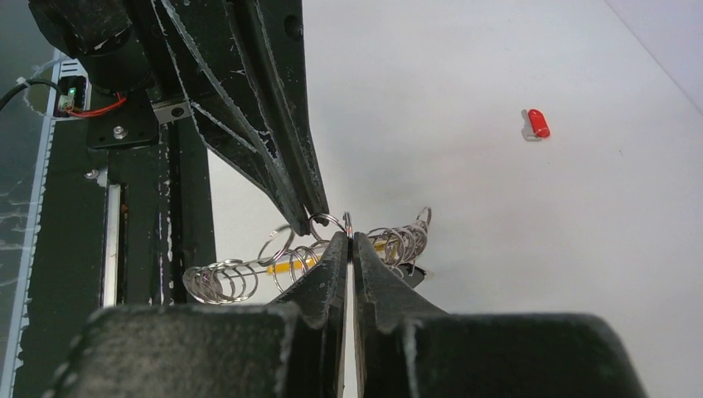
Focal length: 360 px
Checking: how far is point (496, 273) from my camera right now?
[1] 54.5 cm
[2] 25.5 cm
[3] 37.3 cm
[3] 37.3 cm

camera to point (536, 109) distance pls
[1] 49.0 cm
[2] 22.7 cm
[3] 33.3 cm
[1] 49.0 cm

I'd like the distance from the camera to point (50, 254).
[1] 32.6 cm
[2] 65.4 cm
[1] 32.6 cm

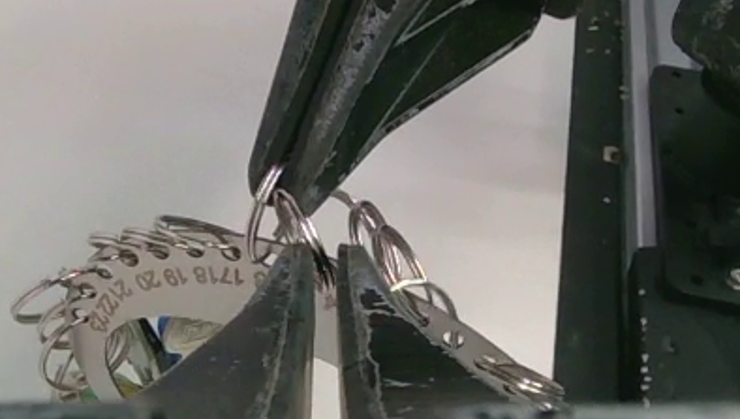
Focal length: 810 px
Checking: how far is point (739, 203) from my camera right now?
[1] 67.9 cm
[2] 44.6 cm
[2] 44.6 cm

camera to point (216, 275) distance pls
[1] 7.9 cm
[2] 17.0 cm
[2] 17.0 cm

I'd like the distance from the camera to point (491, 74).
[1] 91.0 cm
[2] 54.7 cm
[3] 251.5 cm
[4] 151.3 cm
[2] 54.7 cm

